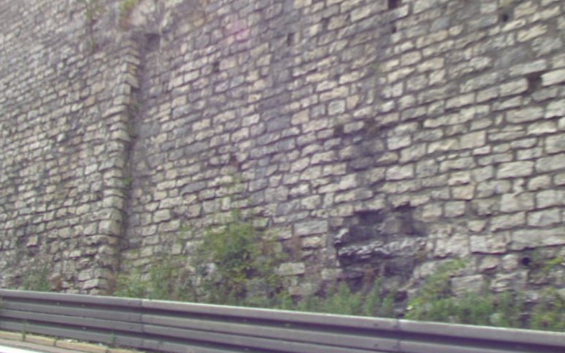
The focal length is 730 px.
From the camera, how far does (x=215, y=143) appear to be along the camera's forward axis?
10738mm

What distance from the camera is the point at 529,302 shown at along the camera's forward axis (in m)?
6.73

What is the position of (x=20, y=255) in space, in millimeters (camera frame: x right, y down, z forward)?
(-4615, 1379, 12972)

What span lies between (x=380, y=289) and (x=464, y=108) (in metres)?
2.17

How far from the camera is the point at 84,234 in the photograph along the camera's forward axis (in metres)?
11.8

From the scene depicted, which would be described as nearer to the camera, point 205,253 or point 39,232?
point 205,253

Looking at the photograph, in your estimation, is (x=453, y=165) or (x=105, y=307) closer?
(x=453, y=165)

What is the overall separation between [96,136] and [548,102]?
7658 millimetres

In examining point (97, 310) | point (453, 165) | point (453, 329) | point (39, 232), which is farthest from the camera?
point (39, 232)

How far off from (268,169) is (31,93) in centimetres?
660

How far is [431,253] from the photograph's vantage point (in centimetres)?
791

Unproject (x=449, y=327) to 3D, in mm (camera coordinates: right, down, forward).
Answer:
(1507, 1313, 6468)

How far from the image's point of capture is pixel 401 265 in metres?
8.07

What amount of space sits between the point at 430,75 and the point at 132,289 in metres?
5.55

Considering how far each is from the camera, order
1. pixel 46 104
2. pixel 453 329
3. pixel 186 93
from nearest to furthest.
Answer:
pixel 453 329
pixel 186 93
pixel 46 104

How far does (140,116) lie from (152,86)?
535 mm

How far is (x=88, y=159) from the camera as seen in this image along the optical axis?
12413 mm

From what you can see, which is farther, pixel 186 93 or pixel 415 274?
pixel 186 93

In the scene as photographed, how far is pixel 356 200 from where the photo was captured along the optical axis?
872cm

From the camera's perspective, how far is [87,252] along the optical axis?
38.2 ft

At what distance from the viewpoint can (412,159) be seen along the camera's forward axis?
840 centimetres

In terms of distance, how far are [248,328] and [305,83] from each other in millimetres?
3433

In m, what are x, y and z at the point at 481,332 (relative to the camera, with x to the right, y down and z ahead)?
(1.72, 1.31, 6.21)
